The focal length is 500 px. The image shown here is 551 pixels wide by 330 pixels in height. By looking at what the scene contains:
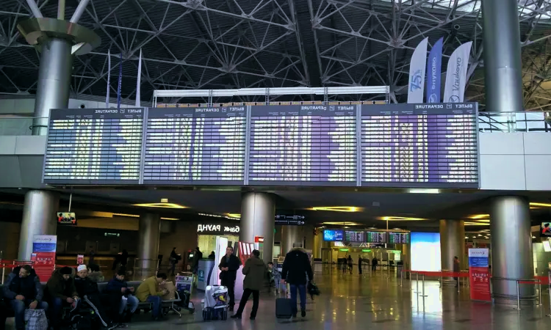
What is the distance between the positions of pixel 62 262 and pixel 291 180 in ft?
79.8

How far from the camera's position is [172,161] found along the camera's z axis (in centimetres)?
1507

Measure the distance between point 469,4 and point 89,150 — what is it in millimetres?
20436

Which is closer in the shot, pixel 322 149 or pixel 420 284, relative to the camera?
pixel 322 149

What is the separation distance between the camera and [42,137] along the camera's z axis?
53.8ft

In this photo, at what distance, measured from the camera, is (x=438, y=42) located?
53.8 feet

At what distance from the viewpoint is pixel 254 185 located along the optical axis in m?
14.7

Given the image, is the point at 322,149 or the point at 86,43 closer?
the point at 322,149

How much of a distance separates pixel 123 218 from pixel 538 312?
3038cm

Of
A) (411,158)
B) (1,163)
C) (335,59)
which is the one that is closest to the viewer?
(411,158)

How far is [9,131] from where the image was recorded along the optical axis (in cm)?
1702

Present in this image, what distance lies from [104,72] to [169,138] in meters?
20.7

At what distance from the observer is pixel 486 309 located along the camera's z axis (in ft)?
44.6

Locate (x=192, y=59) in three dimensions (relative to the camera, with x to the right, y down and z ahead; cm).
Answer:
(-546, -690, 3253)

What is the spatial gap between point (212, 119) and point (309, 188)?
363 centimetres

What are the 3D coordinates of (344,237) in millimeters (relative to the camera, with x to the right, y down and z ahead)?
(4283, 4558, 31000)

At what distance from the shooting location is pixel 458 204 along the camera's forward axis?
1972 cm

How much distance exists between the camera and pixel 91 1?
24.0 meters

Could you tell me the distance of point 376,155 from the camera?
1426 cm

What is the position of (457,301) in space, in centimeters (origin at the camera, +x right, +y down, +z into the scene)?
(599, 449, 1638)

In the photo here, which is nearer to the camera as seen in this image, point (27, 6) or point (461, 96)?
point (461, 96)

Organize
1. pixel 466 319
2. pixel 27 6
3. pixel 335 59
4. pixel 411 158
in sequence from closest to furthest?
pixel 466 319 → pixel 411 158 → pixel 27 6 → pixel 335 59

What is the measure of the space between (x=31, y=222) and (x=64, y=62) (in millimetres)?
5778
